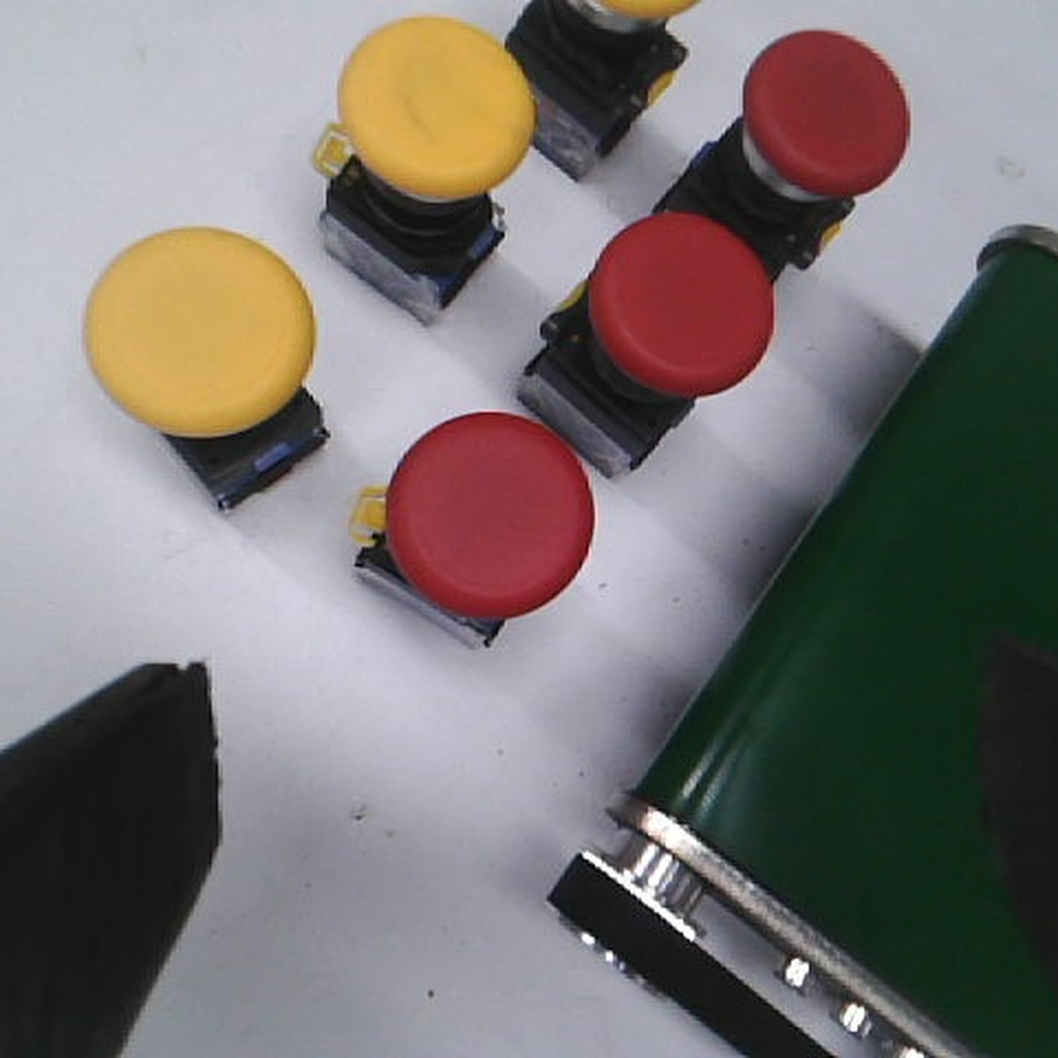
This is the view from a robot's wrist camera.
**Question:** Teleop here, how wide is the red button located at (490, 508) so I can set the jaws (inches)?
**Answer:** I'd put it at 1.5 inches.

